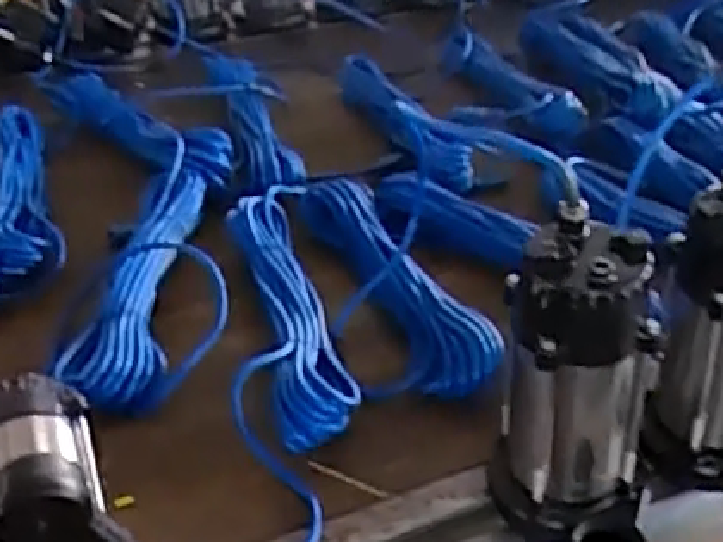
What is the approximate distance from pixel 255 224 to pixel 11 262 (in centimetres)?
25.4

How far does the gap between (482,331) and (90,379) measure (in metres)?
0.349

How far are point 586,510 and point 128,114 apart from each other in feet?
2.831

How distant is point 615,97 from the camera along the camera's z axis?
1.275 m

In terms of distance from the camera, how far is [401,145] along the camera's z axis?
126.1 centimetres

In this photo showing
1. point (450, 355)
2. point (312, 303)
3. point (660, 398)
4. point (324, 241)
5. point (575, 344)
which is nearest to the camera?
point (575, 344)

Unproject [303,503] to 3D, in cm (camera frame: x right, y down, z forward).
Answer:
(-4.6, 18.7, 80.5)

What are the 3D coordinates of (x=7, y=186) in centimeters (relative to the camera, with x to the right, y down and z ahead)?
(-39.1, -9.3, 115.6)

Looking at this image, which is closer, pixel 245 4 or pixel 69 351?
pixel 69 351

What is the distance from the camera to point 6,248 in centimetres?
109.2

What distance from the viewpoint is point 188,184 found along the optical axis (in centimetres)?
116.4

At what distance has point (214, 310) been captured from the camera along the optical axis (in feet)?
3.177

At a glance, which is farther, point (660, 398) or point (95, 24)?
point (95, 24)

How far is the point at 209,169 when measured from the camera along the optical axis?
3.939 ft

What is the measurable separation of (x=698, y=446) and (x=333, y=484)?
0.297 m

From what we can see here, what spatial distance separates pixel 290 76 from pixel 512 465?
882 mm

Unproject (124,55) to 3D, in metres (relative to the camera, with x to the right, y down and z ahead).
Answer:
(-0.352, -0.322, 1.542)

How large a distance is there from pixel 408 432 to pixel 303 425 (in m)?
0.089

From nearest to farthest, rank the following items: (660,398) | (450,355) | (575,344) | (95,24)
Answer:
(575,344), (660,398), (450,355), (95,24)

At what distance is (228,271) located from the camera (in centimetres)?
100.1

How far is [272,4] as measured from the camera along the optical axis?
168.7cm

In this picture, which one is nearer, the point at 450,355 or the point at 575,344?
the point at 575,344

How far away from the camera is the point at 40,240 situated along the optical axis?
3.556 ft
